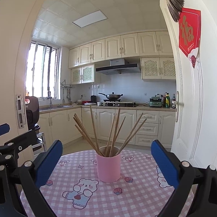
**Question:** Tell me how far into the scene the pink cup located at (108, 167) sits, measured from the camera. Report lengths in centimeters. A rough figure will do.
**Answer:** Depth: 30 cm.

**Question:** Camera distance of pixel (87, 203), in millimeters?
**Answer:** The camera is 213 mm from pixel (87, 203).

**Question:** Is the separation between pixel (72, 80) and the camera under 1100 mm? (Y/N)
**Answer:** N

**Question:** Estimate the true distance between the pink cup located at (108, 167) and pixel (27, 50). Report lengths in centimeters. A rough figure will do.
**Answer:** Roughly 58 cm.

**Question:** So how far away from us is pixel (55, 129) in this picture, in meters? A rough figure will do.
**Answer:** Pixel (55, 129) sits about 1.74 m away.

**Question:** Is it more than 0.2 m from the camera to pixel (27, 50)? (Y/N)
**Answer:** Y

